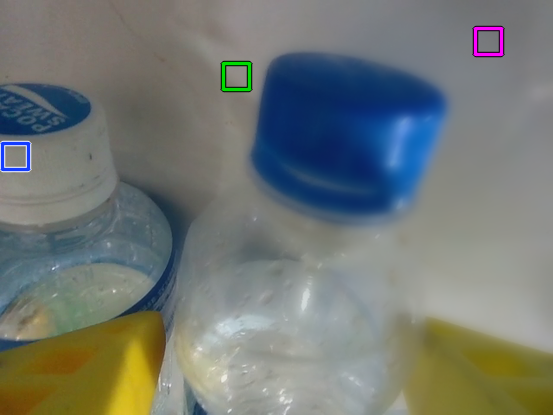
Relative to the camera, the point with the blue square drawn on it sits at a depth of 0.06 m.
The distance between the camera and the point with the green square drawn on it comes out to 0.09 m.
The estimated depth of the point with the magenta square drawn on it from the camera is 0.07 m.
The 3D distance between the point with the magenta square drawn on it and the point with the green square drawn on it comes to 0.06 m.
